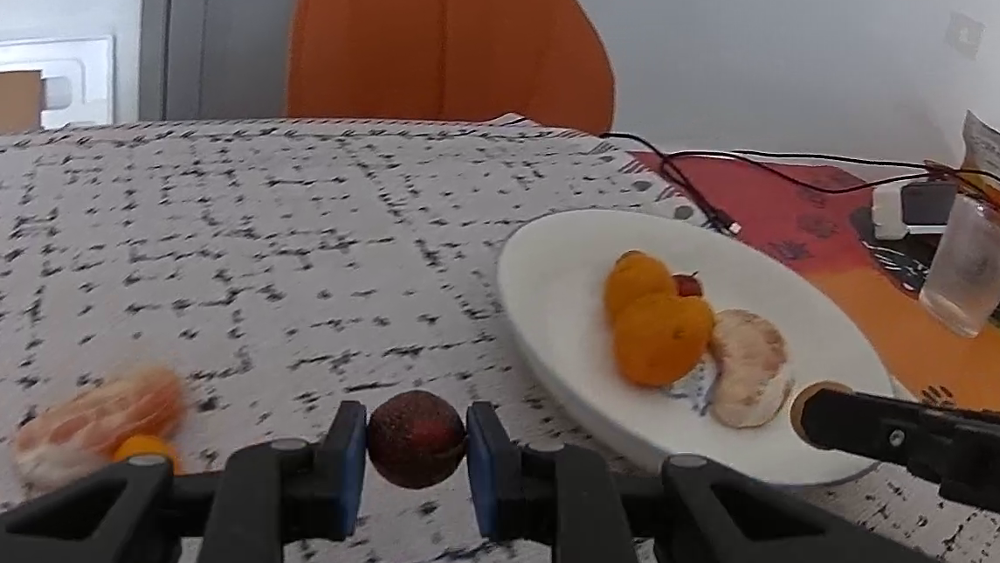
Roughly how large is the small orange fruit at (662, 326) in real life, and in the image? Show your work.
Actual size ≈ 4.0 cm
Edge pixels: (657, 386), (666, 294)
Size in the image = √((666 - 657)² + (386 - 294)²) = 92 px
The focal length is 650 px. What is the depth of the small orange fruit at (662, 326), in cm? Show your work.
Distance = focal length × actual size / size in the image = 650 × 4.0 / 92 = 28.3 cm
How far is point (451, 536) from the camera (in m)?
0.201
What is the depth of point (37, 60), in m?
1.361
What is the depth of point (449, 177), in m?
0.436
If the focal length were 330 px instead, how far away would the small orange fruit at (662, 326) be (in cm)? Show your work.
Distance = focal length × actual size / size in the image = 330 × 4.0 / 92 = 14.3 cm
